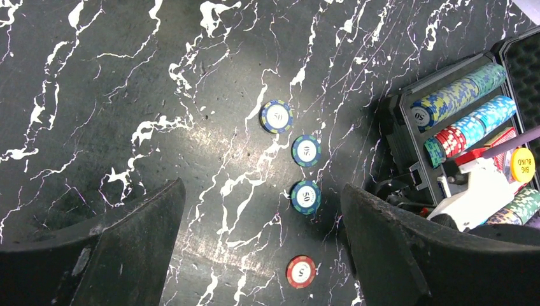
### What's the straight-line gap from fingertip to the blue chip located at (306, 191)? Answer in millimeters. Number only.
200

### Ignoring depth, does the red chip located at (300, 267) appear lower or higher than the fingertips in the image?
lower

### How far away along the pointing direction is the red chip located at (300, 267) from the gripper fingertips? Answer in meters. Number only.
0.030

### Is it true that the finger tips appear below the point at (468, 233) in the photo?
no

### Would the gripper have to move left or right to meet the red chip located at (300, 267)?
right

